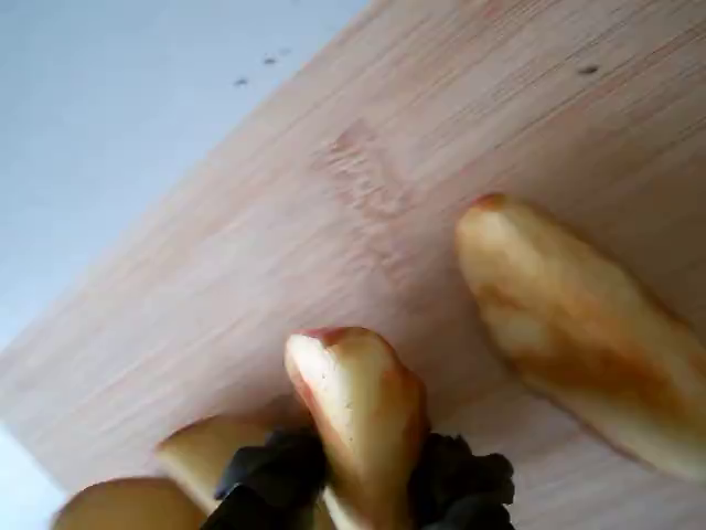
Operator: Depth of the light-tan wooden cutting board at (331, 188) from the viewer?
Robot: 0.129 m.
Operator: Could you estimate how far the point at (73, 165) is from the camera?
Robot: 0.144 m.
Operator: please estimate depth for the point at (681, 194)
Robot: 0.109 m.
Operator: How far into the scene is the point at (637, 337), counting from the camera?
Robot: 0.098 m.
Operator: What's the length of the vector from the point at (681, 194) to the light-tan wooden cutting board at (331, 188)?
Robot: 0.103 m.
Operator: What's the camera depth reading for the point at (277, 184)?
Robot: 0.132 m.
